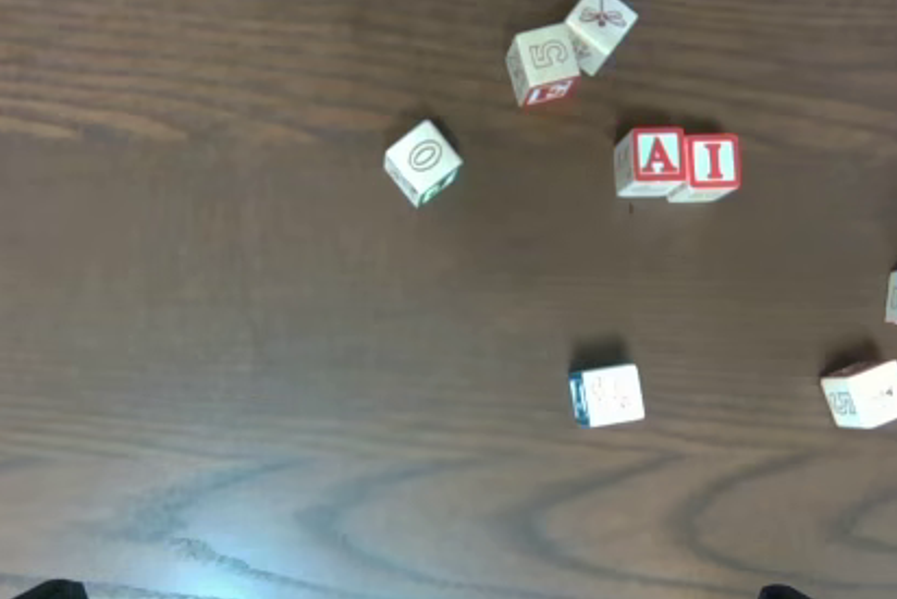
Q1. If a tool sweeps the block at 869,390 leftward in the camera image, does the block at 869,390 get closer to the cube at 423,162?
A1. Yes.

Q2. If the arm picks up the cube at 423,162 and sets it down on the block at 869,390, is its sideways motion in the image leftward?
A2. No.

